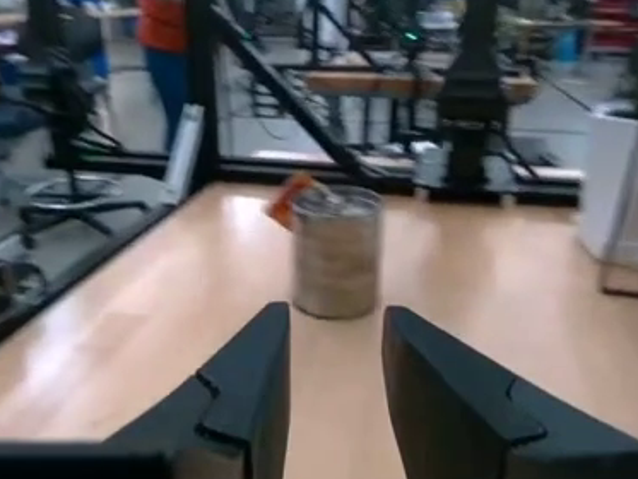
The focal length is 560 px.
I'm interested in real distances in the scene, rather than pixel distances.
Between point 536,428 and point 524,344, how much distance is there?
1.271 feet

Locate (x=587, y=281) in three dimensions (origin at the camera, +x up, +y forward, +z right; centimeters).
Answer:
(-3.9, 52.3, 24.6)

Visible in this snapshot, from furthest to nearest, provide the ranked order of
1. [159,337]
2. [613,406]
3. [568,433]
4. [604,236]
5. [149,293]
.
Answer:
[604,236], [149,293], [159,337], [613,406], [568,433]

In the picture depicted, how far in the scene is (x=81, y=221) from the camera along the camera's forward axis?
2579 millimetres

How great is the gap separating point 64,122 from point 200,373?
33.61 inches

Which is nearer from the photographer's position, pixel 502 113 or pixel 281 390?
pixel 281 390

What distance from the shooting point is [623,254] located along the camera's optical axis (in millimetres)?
541

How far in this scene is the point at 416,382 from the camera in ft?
0.282

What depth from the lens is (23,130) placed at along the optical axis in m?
2.693

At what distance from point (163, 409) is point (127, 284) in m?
0.464

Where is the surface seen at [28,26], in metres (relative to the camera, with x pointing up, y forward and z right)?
(0.291, 0.733, -0.397)

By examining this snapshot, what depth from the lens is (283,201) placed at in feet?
1.617

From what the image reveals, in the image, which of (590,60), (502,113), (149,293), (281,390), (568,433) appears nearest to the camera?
(568,433)

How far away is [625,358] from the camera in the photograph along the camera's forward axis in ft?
1.349

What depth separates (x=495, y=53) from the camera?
665mm

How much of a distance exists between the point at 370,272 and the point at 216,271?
158 mm

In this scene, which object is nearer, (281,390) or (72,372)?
(281,390)

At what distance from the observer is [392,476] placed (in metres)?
0.302

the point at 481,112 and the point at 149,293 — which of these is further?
the point at 481,112

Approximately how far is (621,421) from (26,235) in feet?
8.702

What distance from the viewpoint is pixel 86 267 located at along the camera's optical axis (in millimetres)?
528

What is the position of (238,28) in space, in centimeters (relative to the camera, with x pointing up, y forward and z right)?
(27.0, 70.5, -10.4)

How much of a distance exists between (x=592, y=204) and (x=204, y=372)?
0.572 meters
